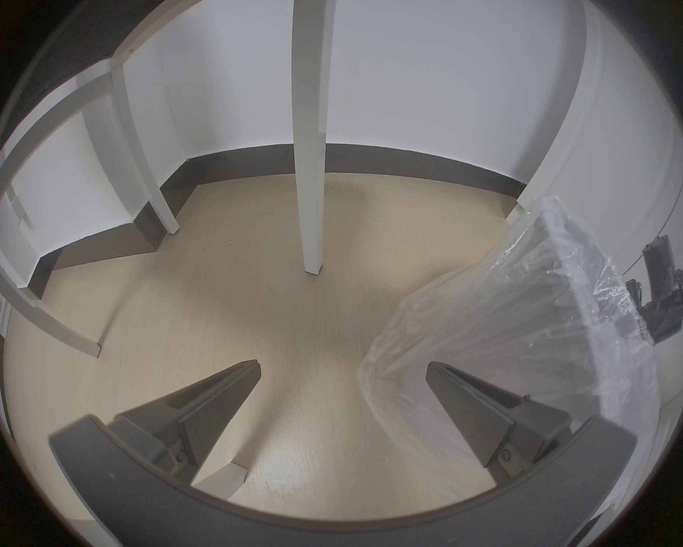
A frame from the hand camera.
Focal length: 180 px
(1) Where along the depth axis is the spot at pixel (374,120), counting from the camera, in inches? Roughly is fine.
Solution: 16 in
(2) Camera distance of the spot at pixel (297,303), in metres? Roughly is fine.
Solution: 0.29 m
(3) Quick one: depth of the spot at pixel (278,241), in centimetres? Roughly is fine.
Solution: 36 cm
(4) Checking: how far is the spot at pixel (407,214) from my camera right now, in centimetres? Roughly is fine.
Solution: 45 cm
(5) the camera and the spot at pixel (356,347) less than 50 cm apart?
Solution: yep
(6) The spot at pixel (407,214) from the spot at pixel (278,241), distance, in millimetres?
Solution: 328 mm
